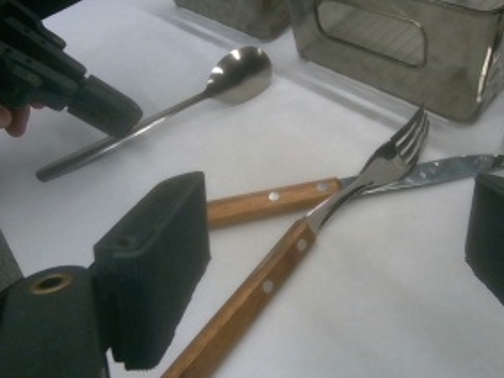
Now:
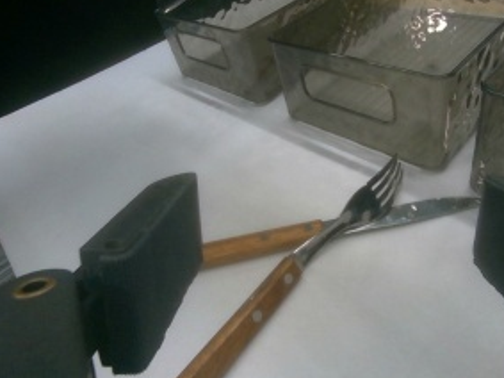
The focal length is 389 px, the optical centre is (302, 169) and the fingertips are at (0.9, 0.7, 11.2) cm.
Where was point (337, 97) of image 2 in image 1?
[354, 34]
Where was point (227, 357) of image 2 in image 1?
[235, 332]
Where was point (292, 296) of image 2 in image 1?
[305, 262]
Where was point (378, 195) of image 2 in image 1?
[402, 152]
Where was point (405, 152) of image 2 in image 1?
[432, 101]
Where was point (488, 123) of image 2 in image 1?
out of view
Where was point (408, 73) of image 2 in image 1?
[447, 8]
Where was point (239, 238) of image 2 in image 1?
[245, 196]
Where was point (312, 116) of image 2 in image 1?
[324, 56]
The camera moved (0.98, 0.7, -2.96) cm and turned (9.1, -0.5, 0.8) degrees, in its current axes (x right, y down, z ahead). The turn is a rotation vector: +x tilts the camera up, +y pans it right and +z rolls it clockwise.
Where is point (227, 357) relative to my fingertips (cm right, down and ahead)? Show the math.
Same point in image 1: (235, 332)
Lens distortion: small
Without the rotation = (235, 332) rotated by (-9.1, 0.5, -0.8) degrees = (236, 411)
Shift in y = 411 - 357 = 54 px
Pixels from centre = 411 - 169 = 242 px
Depth = (focal length · move down - pixels from centre · move ahead) / shift = (389 · 0.7 - 242 · (-2.96)) / 54 = (272.3 - (-716.32)) / 54 = 988.62 / 54 = 18.3 cm
Right of the camera = (x - centre x) · depth / focal length = (227 - 302) · 18.3 / 389 = -3.5 cm
Down from the camera = (y - centre y) · depth / focal length = (357 - 169) · 18.3 / 389 = 8.8 cm
From the fingertips = (right, down, depth) - fingertips = (-3.5, 8.8, 18.3) - (0.9, 0.7, 11.2) = (-4.4, 8.1, 7.1) cm
Would closing now pinch that exact spot? no
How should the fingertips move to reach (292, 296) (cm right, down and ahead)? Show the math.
Same point in image 1: (305, 262)
Lens distortion: small
Without the rotation = (305, 262) rotated by (-9.1, 0.5, -0.8) degrees = (310, 330)
Shift in y = 330 - 296 = 34 px
Pixels from centre = 330 - 169 = 161 px
Depth = (focal length · move down - pixels from centre · move ahead) / shift = (389 · 0.7 - 161 · (-2.96)) / 34 = (272.3 - (-476.56)) / 34 = 748.86 / 34 = 22.0 cm
Right of the camera = (x - centre x) · depth / focal length = (292 - 302) · 22.0 / 389 = -0.6 cm
Down from the camera = (y - centre y) · depth / focal length = (296 - 169) · 22.0 / 389 = 7.2 cm
From the fingertips = (right, down, depth) - fingertips = (-0.6, 7.2, 22.0) - (0.9, 0.7, 11.2) = (-1.5, 6.5, 10.8) cm
Would closing now pinch that exact spot? no
